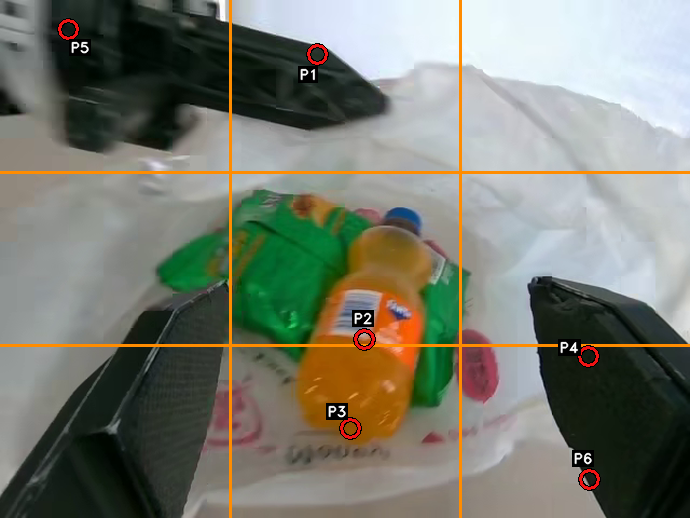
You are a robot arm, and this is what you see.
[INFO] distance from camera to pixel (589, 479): 7.5 centimetres
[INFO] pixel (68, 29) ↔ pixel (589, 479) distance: 16.9 centimetres
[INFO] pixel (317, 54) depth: 14.4 centimetres
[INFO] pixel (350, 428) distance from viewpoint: 20.2 centimetres
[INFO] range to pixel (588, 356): 7.5 centimetres
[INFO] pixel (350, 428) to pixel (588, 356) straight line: 14.7 centimetres
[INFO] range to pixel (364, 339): 20.3 centimetres
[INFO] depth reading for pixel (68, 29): 12.2 centimetres
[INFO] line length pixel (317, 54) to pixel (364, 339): 12.4 centimetres
